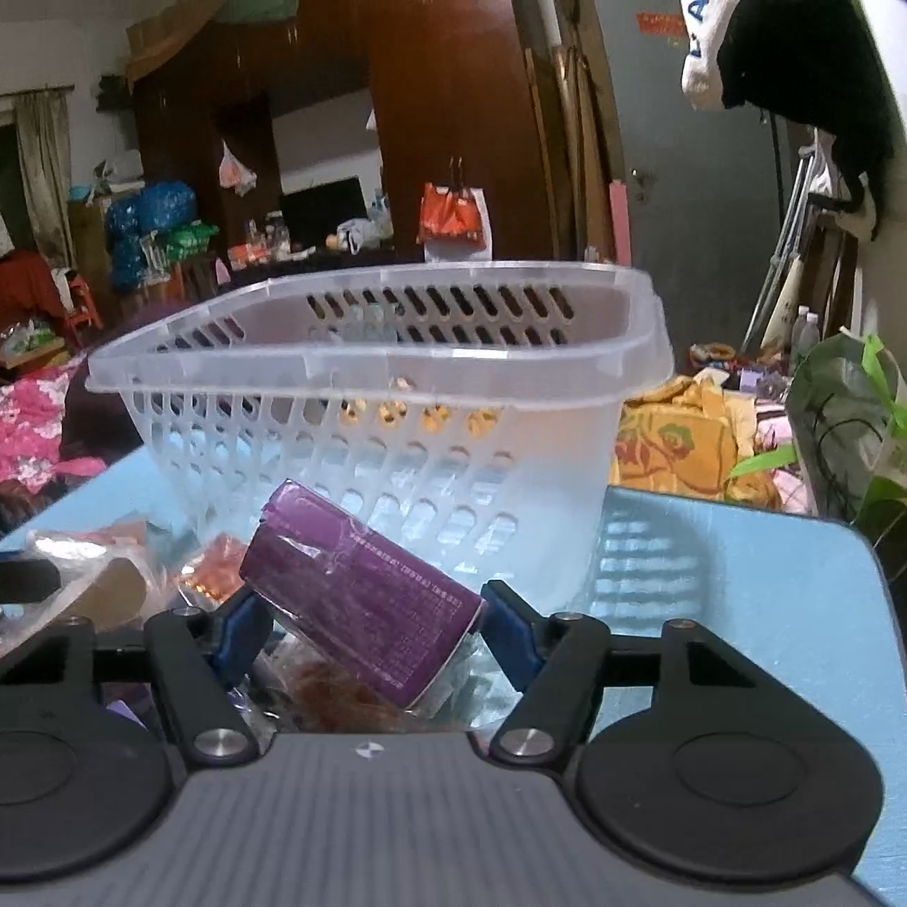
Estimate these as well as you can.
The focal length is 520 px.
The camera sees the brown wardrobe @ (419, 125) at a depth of 1.965 m.
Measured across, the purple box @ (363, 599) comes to 0.031 m.
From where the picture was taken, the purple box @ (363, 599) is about 0.119 m away.
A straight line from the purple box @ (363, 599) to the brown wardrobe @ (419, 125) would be 2.430 m long.
